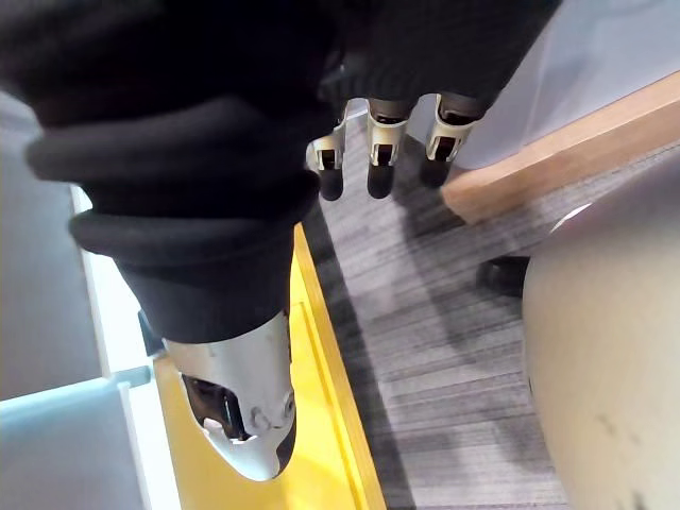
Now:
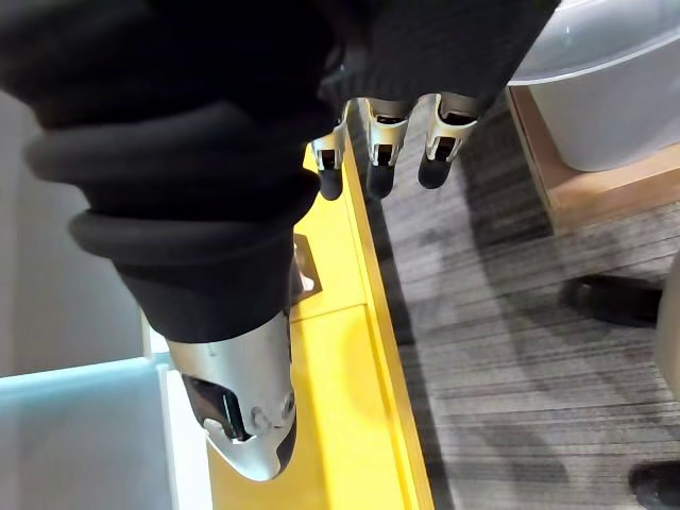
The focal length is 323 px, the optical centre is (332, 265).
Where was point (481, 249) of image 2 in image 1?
[409, 241]
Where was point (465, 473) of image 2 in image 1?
[413, 447]
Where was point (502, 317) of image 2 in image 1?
[431, 301]
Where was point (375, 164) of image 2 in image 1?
on the gripper
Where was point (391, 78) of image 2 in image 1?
on the gripper
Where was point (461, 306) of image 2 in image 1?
[397, 295]
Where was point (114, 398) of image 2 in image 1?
[75, 421]
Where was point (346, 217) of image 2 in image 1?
hidden
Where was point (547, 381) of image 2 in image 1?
[473, 355]
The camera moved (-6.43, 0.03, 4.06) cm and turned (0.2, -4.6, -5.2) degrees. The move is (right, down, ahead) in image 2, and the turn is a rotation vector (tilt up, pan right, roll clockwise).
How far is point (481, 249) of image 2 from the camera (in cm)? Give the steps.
Match in image 1: (409, 241)
Lens distortion: small
Without the rotation = (409, 241) rotated by (-0.2, 4.6, 5.2) degrees = (439, 250)
Shift in x = 439 - 481 = -42 px
Pixels from centre = 439 - 332 = 107 px
Depth = (focal length · move right - pixels from centre · move ahead) / shift = (323 · (-6.43) - 107 · 4.06) / (-42) = (-2076.89 - 434.42) / (-42) = -2511.31 / (-42) = 59.8 cm
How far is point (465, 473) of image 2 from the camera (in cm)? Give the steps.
Match in image 1: (413, 447)
Lens distortion: small
Without the rotation = (413, 447) rotated by (-0.2, 4.6, 5.2) degrees = (424, 460)
Shift in x = 424 - 465 = -41 px
Pixels from centre = 424 - 332 = 92 px
Depth = (focal length · move right - pixels from centre · move ahead) / shift = (323 · (-6.43) - 92 · 4.06) / (-41) = (-2076.89 - 373.52) / (-41) = -2450.41 / (-41) = 59.8 cm
